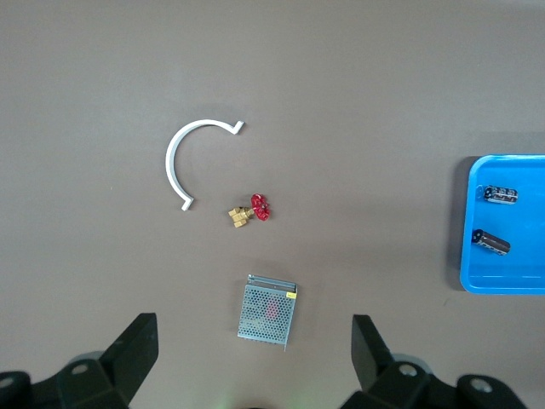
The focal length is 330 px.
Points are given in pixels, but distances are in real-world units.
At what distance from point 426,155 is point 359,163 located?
0.12 m

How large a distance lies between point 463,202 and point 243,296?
0.46 metres

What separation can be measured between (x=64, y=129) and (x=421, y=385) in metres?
0.73

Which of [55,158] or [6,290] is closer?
[55,158]

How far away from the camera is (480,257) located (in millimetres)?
643

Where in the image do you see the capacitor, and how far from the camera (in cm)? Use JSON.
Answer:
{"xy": [491, 243], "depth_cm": 61.0}

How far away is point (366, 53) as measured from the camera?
596 millimetres

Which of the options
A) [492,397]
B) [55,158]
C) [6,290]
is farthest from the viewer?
[6,290]

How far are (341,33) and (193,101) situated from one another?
296mm

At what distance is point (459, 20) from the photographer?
58.3cm

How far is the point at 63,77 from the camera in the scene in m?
0.62

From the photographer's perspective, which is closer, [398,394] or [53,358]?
[398,394]

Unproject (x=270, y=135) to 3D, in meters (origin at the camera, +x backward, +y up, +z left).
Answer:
(-0.623, 0.136, 0.009)

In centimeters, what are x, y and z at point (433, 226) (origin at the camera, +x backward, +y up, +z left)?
(-63.9, -3.5, -30.7)

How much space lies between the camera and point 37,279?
2.229ft

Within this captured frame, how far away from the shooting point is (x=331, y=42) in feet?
1.95

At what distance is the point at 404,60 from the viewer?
59.6 cm

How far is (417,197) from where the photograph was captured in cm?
63.2
